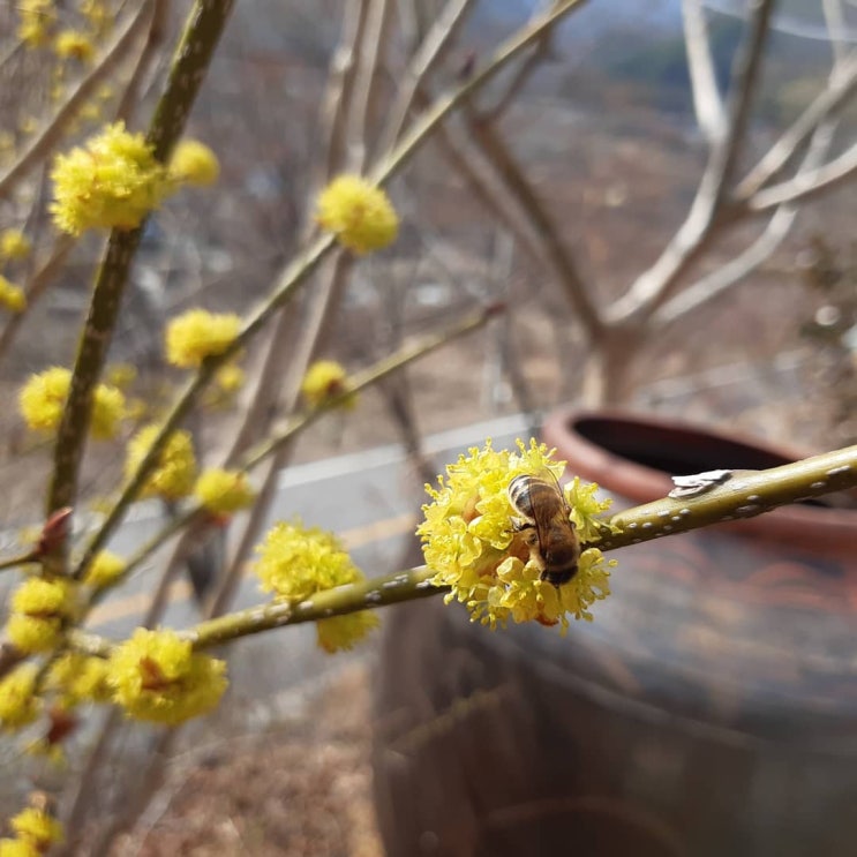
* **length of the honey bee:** 0.013 m
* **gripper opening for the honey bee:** 0.006 m
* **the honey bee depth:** 0.119 m
